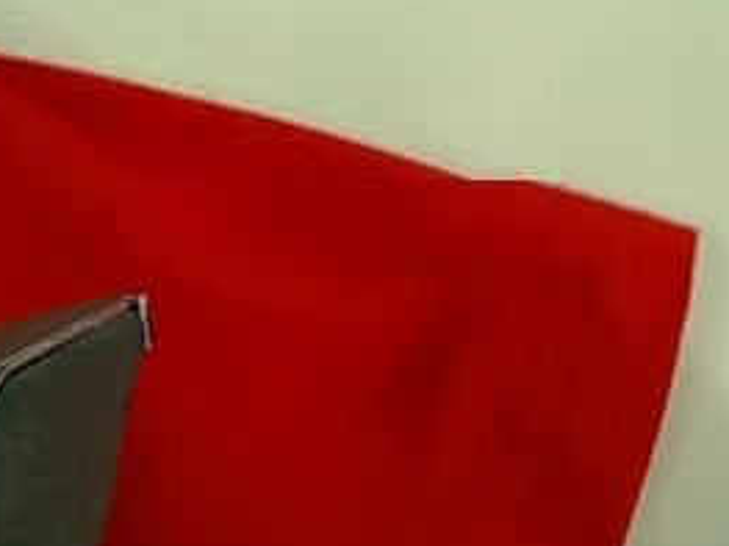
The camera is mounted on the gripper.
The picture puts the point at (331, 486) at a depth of 12.0 cm.
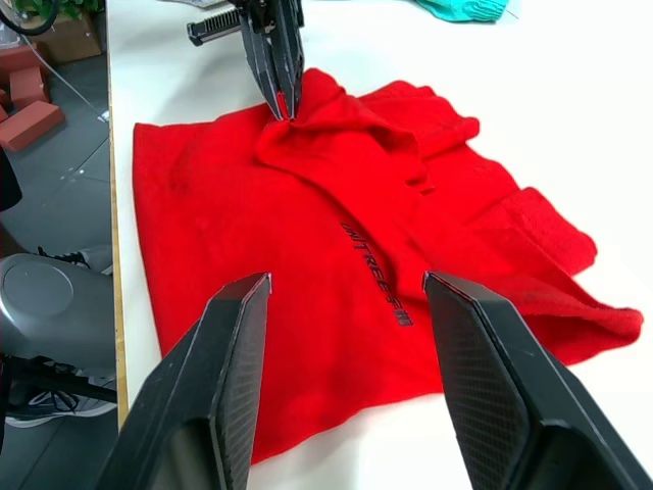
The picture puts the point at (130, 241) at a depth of 20.8 cm.
